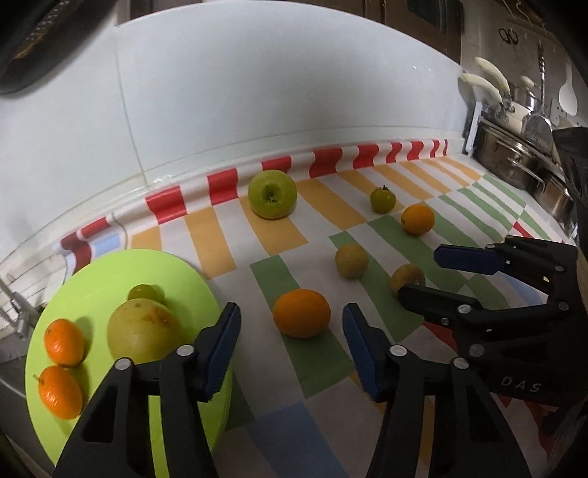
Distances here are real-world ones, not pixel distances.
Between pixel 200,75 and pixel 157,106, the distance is 54 millimeters.
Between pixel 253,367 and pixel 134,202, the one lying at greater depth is pixel 134,202.
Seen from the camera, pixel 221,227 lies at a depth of 224 millimeters.
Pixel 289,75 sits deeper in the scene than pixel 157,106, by 40 millimeters.
